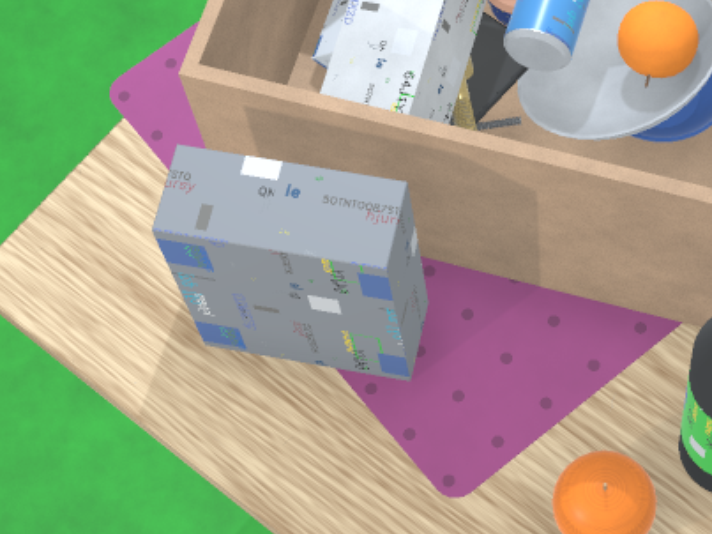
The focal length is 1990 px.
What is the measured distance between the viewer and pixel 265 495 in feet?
4.90

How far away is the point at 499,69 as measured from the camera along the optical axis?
1546 millimetres

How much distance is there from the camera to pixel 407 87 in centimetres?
141.7

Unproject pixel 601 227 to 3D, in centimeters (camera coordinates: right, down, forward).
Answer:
(17.4, -2.8, 140.2)

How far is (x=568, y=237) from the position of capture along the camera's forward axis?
1.44m

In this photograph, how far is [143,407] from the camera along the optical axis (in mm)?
1532

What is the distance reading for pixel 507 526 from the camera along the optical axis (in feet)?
4.81

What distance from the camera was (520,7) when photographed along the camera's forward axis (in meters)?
1.48

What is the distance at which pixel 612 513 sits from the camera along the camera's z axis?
4.574ft

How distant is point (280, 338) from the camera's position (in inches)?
58.80
